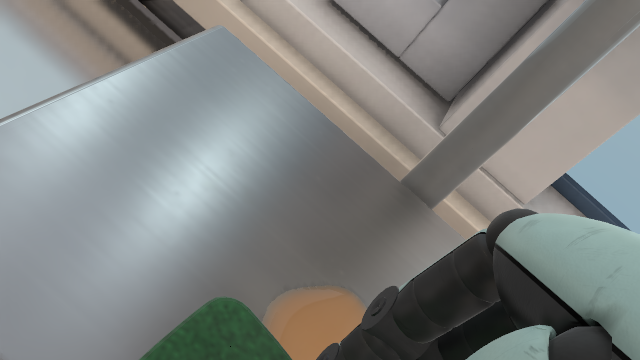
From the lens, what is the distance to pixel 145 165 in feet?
0.789

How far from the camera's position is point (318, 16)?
46.2 cm

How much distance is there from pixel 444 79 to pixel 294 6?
134 millimetres

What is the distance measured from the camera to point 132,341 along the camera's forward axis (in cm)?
18.9

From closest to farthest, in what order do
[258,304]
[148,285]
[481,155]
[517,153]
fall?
[148,285] < [258,304] < [481,155] < [517,153]

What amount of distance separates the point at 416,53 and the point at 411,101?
0.150 ft

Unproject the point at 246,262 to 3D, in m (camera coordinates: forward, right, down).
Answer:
(0.238, -0.030, 0.033)

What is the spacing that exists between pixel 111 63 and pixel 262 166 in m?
0.210

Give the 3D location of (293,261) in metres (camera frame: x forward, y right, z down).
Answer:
(0.254, -0.011, 0.035)

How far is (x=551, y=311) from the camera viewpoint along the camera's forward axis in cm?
8.4

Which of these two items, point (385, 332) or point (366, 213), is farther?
point (366, 213)

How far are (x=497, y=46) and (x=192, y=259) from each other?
323mm

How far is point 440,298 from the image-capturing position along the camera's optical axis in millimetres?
127

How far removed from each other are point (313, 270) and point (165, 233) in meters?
0.068

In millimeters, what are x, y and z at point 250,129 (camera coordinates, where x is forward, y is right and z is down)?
(297, -35, -25)

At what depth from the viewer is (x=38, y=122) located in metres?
0.223

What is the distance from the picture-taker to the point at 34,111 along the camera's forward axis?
0.225 metres

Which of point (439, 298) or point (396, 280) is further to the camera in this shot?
point (396, 280)

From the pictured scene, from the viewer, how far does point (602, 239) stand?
3.49 inches

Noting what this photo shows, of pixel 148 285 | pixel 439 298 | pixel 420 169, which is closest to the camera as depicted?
pixel 439 298

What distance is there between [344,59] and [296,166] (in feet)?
0.588

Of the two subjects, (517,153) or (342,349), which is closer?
(342,349)

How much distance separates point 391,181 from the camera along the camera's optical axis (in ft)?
1.126
